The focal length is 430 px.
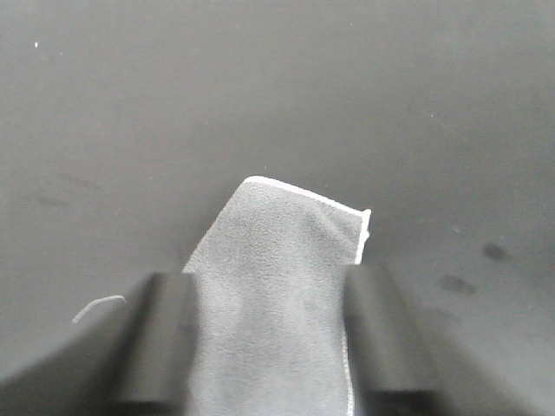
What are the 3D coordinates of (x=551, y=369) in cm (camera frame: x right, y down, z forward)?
(18.7, 11.9, 28.2)

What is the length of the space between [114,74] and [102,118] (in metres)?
0.043

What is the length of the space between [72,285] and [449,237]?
275mm

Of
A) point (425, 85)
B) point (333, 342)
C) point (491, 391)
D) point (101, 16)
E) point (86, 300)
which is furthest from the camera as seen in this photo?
point (101, 16)

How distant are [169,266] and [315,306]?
0.109 m

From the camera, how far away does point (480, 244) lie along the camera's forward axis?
31.1cm

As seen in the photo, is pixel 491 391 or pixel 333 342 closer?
pixel 491 391

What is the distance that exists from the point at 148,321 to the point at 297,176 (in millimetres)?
248

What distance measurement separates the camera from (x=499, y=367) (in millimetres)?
283

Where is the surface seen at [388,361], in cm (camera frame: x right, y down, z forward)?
(2.2, 3.2, 7.9)

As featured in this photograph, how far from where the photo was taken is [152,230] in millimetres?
323

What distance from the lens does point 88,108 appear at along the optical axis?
1.183 feet

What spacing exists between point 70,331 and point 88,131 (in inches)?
6.17

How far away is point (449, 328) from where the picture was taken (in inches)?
11.50

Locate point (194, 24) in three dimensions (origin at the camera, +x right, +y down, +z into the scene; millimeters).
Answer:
(-65, -149, 389)

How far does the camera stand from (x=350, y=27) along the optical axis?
0.383m

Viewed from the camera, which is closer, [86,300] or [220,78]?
[86,300]

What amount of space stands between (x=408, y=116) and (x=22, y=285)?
1.052 ft

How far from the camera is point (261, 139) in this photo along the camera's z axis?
1.137 ft

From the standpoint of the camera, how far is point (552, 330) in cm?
29.0

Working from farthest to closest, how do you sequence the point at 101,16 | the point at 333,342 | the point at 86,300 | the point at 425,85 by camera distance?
the point at 101,16 > the point at 425,85 > the point at 86,300 > the point at 333,342

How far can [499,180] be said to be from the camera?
328 mm

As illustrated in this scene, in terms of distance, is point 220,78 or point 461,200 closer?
point 461,200
